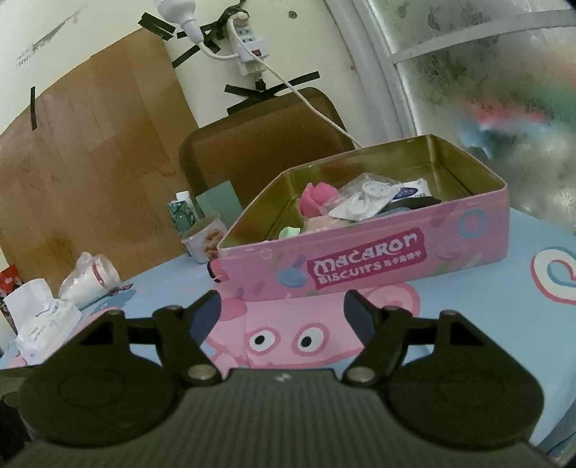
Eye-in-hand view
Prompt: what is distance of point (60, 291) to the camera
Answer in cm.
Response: 44.4 cm

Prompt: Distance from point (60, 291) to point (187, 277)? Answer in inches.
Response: 14.2 in

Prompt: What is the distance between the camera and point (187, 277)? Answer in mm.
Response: 420 mm

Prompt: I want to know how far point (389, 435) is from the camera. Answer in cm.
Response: 3.6 cm

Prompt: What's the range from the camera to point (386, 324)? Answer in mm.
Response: 80 mm

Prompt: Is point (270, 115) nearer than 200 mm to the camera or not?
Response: No

